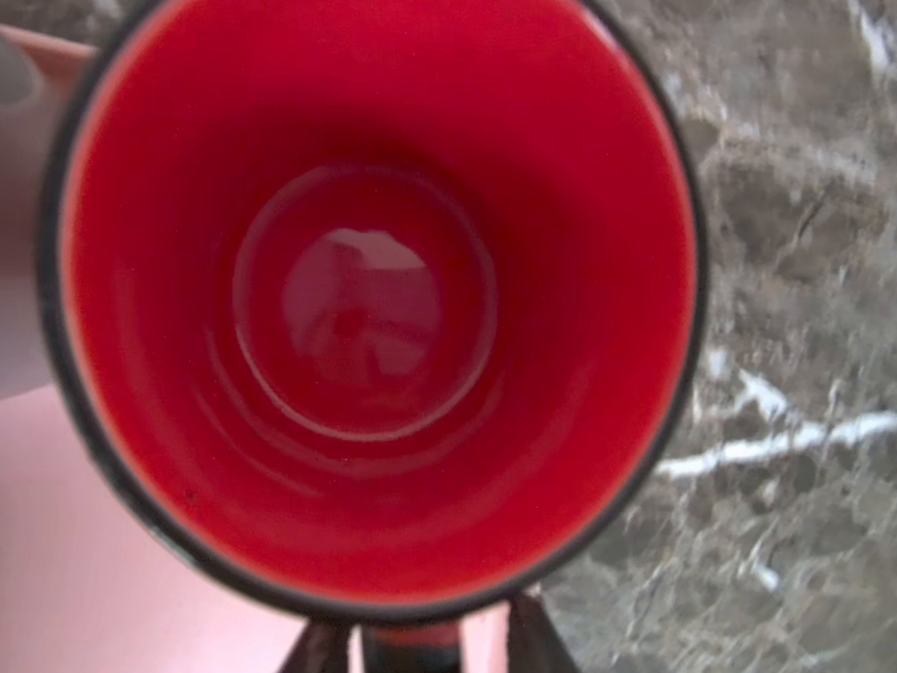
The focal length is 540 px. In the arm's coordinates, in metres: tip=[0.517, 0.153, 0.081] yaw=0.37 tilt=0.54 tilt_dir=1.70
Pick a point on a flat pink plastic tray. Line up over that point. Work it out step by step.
Flat pink plastic tray: pixel (123, 636)
Spot straight below the gripper: (421, 628)
Error right in the image ≈ -0.071 m
Error up in the image ≈ -0.024 m
Image right, in the arm's axes = (cos(yaw), sin(yaw)) = (cos(0.37), sin(0.37)) = (0.932, 0.362)
Image up, in the arm's axes = (-sin(yaw), cos(yaw)) = (-0.362, 0.932)
Move = error right × image right + error up × image up = -0.071 × (0.932, 0.362) + (-0.024) × (-0.362, 0.932) = (-0.057, -0.048) m
Target = tip + move = (0.517, 0.153) + (-0.057, -0.048) = (0.460, 0.105) m
Length of the move = √((-0.057)² + (-0.048)²) = 0.075 m
Lined up before moving (within 0.02 m)? 0.075 ≥ 0.02, so no
